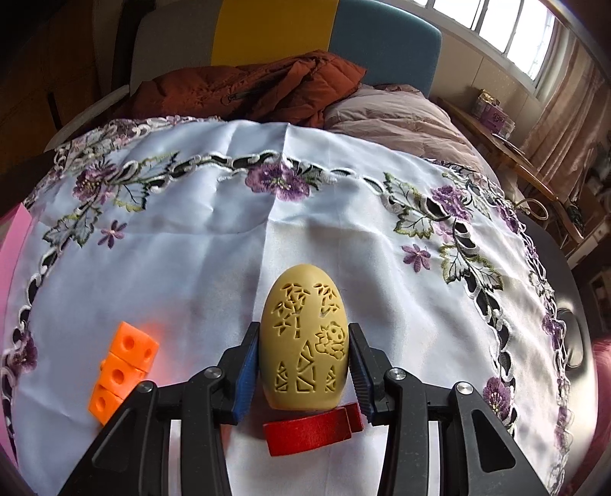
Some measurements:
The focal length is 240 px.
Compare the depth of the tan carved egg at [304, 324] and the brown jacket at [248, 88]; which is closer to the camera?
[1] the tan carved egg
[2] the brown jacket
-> [1]
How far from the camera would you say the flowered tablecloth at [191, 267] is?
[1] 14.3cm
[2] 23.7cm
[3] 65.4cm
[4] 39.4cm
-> [1]
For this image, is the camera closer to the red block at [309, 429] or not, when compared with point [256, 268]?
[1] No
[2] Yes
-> [2]
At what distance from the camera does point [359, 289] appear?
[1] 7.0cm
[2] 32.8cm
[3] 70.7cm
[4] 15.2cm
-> [4]
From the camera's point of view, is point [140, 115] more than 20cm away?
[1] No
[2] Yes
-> [2]
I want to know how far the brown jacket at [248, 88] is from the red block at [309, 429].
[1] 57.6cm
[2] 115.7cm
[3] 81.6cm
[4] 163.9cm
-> [1]
